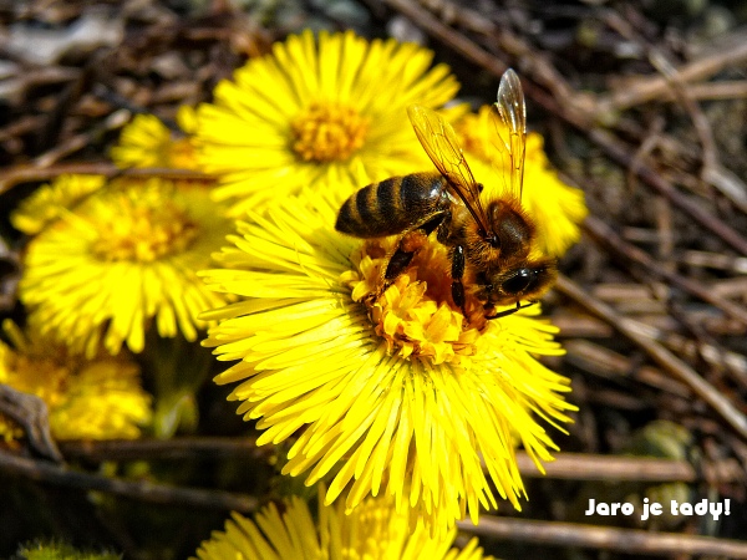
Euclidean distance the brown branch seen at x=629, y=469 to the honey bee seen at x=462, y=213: 0.025m
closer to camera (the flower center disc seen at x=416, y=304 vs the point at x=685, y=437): the flower center disc seen at x=416, y=304
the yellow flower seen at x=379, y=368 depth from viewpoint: 0.058m
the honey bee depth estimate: 0.060m
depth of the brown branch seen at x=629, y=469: 0.074m
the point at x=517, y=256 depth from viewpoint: 0.059m
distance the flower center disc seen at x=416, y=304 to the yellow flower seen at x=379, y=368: 0.004m
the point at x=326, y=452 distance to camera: 0.054m
